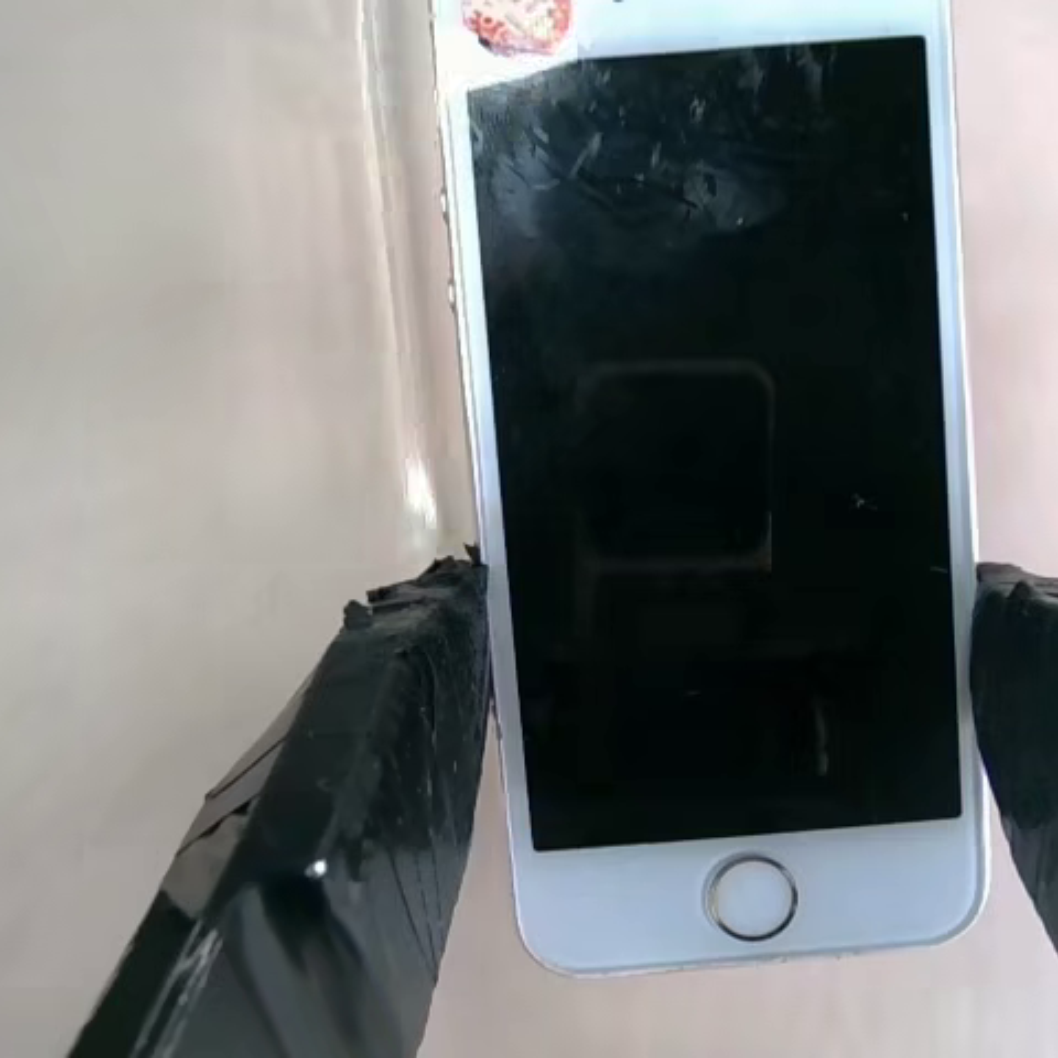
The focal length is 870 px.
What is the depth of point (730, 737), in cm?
9.1
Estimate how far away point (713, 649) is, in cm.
9.1
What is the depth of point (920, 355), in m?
0.090
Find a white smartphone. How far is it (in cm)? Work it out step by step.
Location: (708, 254)
Edge pixels: (479, 492), (965, 469)
Apparent size = sqrt((965 - 479)^2 + (492 - 469)^2) = 487 px
Physical size: about 5.0 cm
Depth = focal length * physical size / apparent size = 870 * 5.0 / 487 = 8.9 cm
